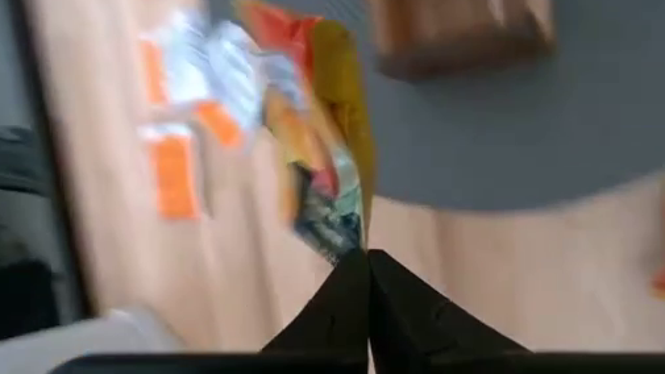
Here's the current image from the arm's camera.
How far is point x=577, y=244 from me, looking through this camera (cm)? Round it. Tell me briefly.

Depth: 23 centimeters.

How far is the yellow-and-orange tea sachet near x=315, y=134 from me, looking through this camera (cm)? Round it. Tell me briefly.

Depth: 12 centimeters.

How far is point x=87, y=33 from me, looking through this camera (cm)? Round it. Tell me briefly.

Depth: 40 centimeters.

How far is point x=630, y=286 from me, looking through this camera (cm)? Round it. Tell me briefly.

Depth: 22 centimeters.

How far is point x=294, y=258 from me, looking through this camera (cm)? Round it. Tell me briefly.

Depth: 32 centimeters.

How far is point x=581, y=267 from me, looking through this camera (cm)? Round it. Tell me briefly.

Depth: 23 centimeters.

